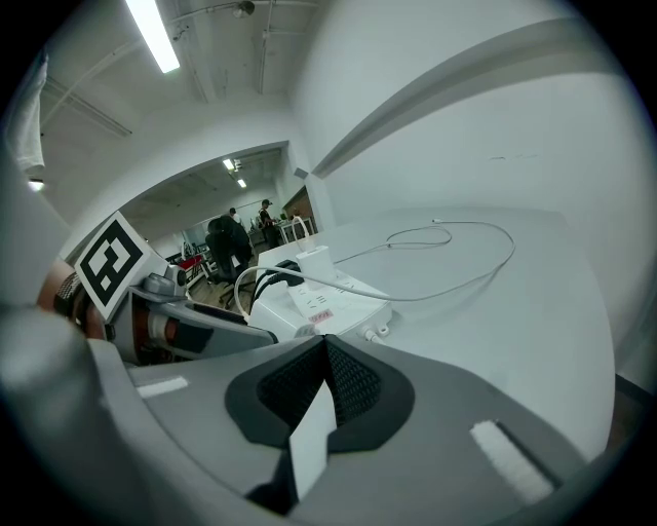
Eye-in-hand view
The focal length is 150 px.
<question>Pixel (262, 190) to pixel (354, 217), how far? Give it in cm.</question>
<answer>418.3 cm.</answer>
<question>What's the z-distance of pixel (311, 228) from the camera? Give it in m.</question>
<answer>4.241 m.</answer>
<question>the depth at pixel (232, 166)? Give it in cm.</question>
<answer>361.3 cm.</answer>
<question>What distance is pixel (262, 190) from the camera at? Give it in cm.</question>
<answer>471.0 cm.</answer>
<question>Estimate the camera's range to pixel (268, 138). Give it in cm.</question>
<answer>208.2 cm.</answer>
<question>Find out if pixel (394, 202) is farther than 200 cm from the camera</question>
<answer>No.</answer>
